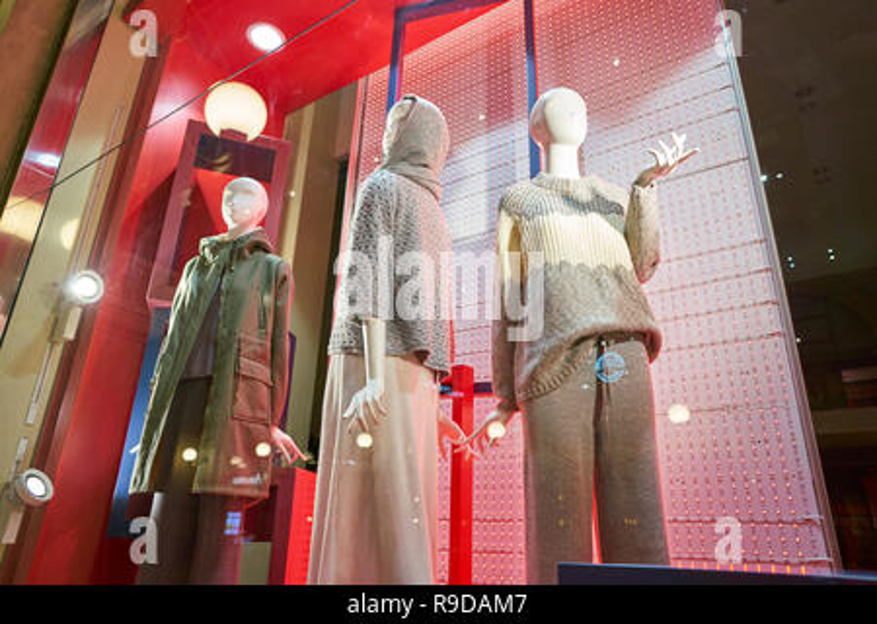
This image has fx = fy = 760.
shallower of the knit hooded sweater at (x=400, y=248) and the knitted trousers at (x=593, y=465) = knitted trousers
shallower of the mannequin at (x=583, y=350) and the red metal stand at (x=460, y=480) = mannequin
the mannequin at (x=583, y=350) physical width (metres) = 0.5
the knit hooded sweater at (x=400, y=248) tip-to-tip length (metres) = 0.9
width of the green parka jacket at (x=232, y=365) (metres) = 0.4
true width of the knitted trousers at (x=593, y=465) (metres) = 0.4
